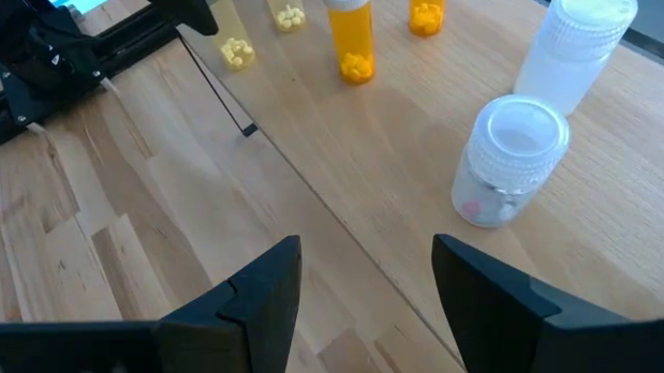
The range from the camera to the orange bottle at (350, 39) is 194 mm.
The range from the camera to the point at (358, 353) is 287 mm.
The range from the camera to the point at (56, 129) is 471 mm.
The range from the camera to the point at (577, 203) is 166 mm.
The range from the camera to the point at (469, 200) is 156 mm.
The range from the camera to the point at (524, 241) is 162 mm.
